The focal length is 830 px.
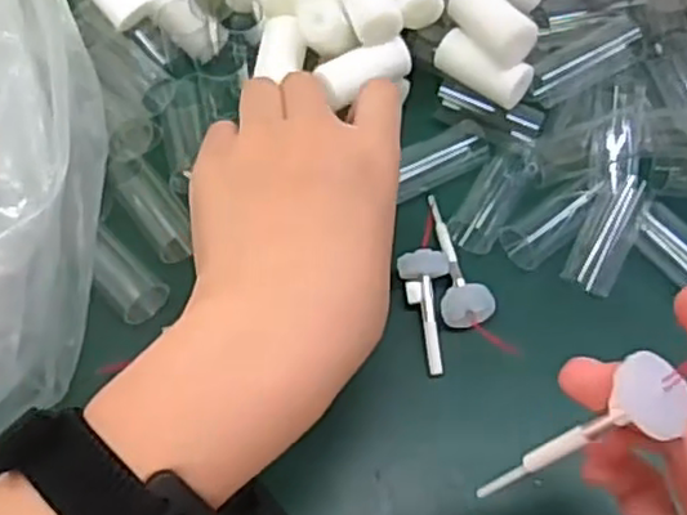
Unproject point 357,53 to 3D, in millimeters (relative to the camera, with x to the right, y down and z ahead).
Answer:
(6, -88, 357)

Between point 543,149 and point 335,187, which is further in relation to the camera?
point 543,149

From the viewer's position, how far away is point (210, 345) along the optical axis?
239mm

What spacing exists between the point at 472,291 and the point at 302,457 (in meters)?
0.093

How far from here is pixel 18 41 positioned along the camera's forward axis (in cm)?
29.0

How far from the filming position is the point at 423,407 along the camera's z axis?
12.78 inches

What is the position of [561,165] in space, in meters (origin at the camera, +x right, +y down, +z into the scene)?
(0.097, -0.041, 0.368)

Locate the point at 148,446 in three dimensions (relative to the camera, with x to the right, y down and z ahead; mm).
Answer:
(-52, 51, 224)

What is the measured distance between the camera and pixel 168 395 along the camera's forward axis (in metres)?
0.232

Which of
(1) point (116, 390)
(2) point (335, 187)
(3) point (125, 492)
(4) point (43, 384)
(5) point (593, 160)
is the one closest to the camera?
(3) point (125, 492)

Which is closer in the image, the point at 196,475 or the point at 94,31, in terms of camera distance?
the point at 196,475

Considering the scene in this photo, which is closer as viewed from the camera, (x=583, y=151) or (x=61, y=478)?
(x=61, y=478)

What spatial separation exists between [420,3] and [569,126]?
0.087 metres

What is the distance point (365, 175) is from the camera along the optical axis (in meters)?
0.279

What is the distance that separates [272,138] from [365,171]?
34 millimetres

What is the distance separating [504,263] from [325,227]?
11.4 cm

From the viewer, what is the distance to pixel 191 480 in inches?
8.84

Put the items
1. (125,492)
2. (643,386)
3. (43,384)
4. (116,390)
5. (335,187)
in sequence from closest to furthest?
(643,386), (125,492), (116,390), (335,187), (43,384)

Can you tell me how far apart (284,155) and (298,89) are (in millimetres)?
50

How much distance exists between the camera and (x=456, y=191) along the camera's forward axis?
1.206 feet

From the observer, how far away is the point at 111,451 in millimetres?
222

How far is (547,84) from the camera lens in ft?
1.252

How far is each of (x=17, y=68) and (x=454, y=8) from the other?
18.3 centimetres
